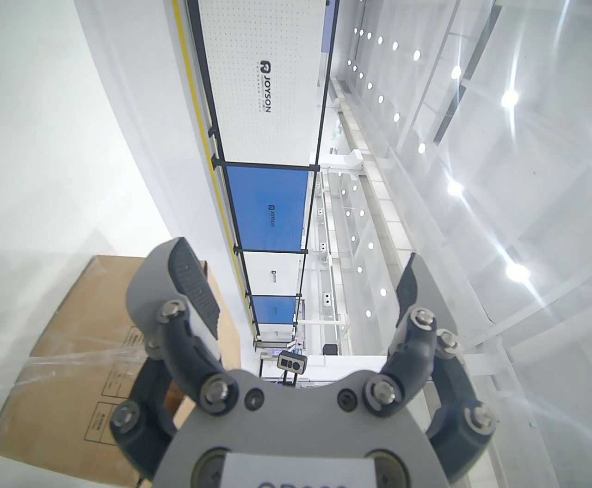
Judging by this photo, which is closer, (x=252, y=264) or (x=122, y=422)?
(x=122, y=422)

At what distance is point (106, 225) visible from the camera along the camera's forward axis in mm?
321

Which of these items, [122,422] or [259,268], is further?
[259,268]

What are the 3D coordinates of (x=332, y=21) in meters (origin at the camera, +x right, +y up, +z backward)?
(0.235, 1.759, -1.641)

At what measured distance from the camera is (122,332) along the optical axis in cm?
23.6

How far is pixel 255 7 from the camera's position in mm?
1526

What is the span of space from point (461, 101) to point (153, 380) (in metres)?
6.444

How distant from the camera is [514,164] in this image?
11.736ft

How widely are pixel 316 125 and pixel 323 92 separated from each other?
0.297 m

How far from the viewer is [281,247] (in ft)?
11.682

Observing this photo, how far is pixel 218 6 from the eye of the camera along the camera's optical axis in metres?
1.512

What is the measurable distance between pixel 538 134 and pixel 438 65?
283.8cm

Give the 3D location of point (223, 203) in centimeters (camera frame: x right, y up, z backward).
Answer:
(-100.8, 52.1, -280.9)

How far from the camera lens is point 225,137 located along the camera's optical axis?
2.263m

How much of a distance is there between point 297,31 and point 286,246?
256.9 centimetres

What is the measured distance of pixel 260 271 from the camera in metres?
4.048

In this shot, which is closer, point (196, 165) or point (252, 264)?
point (196, 165)
